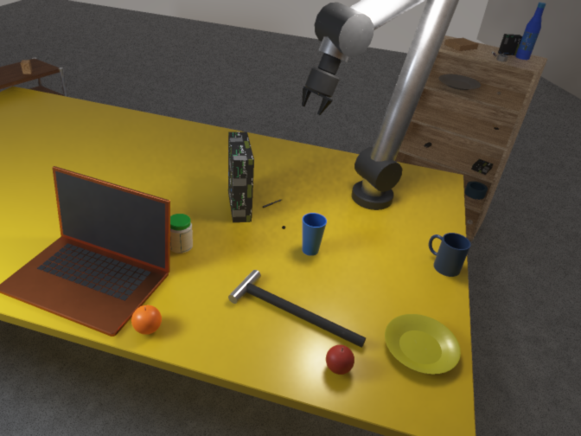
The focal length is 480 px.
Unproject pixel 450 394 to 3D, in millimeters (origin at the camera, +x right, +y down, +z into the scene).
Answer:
(341, 376, 1026)

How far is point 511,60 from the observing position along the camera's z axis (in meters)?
2.131

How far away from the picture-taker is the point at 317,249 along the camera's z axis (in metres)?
1.350

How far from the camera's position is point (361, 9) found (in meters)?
1.188

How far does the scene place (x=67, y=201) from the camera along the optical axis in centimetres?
124.9

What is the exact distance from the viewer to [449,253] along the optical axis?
1.293 m

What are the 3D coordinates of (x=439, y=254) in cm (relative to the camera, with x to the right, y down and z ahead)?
(40.9, 10.1, 132.5)

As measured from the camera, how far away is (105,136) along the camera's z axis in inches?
71.80

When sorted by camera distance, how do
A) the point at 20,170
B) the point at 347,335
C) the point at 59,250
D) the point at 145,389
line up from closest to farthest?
the point at 347,335 → the point at 59,250 → the point at 20,170 → the point at 145,389

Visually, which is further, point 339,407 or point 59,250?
point 59,250

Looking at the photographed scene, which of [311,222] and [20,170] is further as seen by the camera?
[20,170]

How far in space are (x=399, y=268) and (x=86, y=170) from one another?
107.5 cm

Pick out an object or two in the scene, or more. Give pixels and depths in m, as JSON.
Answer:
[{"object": "jar", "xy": [181, 234], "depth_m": 1.272}, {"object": "box", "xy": [240, 176], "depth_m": 1.358}, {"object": "laptop", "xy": [98, 254], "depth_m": 1.267}, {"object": "cup", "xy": [313, 233], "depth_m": 1.298}]

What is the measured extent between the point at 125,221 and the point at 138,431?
2.563 feet

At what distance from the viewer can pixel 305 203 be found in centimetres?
156.5

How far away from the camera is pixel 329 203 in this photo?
1.576 m

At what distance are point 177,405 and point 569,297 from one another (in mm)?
1828

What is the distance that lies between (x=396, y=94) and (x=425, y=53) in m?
0.138
